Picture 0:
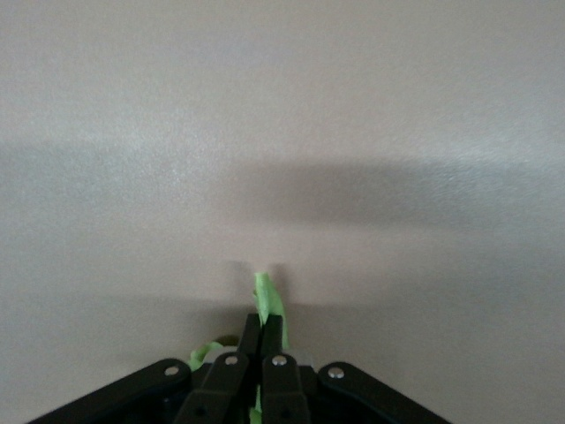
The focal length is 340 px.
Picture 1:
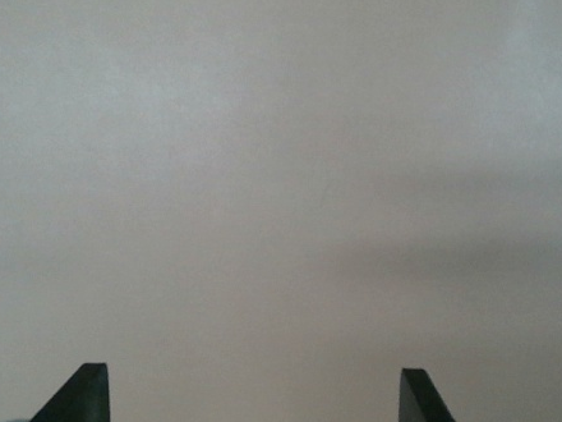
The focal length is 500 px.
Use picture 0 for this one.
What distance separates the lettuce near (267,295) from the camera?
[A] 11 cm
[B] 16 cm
B
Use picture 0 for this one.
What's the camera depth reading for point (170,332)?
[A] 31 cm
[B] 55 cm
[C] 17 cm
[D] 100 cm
C
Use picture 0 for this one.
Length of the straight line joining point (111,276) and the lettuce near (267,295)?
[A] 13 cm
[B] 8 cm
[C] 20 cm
B
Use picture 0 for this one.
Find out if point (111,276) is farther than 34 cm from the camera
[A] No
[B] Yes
A
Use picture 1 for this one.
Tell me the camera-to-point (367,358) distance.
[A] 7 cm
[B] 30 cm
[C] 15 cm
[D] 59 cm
D
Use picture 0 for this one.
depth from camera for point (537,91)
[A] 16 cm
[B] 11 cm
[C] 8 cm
A
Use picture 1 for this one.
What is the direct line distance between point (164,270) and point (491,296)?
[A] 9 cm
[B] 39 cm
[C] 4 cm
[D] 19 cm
B
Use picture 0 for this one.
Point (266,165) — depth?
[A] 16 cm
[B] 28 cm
A
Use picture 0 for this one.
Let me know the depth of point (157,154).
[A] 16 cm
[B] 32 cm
A
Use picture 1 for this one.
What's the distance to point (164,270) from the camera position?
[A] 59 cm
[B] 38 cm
A
